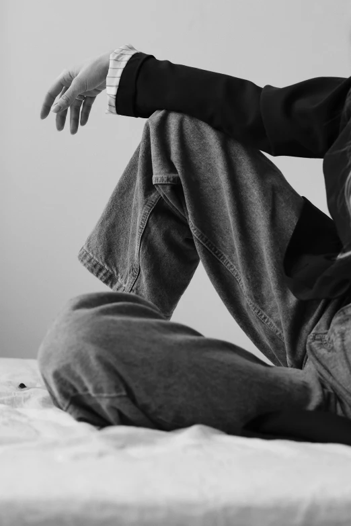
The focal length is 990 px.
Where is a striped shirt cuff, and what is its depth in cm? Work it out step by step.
Location: (116, 73)
Opposite edges: (106, 113), (124, 44)
Apparent size = sqrt((124 - 106)^2 + (113 - 44)^2) = 71 px
Real size: about 11.5 cm
Distance from the camera = focal length * real size / apparent size = 990 * 11.5 / 71 = 160.4 cm
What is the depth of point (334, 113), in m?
1.437
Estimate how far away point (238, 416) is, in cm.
123.2
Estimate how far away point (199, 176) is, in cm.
154.6
